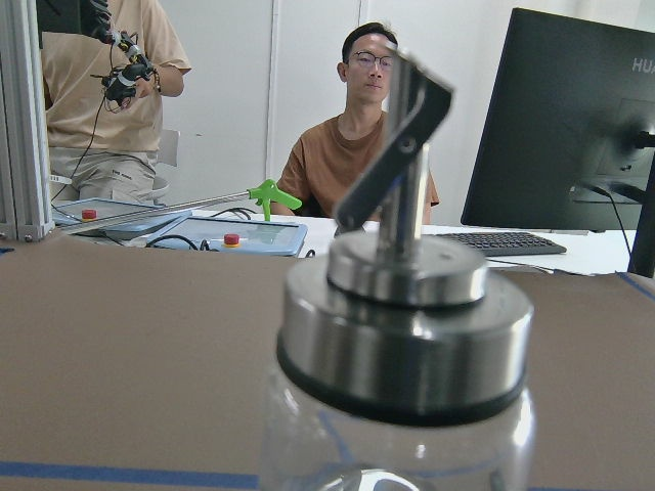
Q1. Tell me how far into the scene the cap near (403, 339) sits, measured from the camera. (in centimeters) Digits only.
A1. 7.8

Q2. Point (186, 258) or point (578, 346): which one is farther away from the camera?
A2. point (186, 258)

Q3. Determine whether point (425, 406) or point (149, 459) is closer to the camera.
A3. point (425, 406)

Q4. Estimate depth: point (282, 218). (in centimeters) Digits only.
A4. 127.9

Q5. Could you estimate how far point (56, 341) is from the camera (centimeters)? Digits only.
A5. 38.7

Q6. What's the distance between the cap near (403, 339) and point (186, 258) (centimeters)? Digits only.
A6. 56.2

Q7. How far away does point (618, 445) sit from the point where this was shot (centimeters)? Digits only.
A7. 31.2

